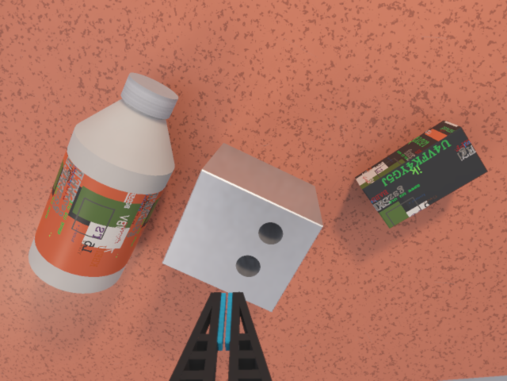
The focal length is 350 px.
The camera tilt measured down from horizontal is 70°.
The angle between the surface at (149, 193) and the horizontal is 61°.
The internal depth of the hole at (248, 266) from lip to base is 2cm.
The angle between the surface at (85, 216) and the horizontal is 5°.
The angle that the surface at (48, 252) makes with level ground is 18°.
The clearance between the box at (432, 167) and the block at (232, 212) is 3cm.
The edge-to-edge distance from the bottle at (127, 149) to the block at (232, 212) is 2cm.
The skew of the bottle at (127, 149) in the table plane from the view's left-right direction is 61°.
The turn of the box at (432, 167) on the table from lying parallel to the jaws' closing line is 37°.
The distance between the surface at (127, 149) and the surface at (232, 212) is 7cm.
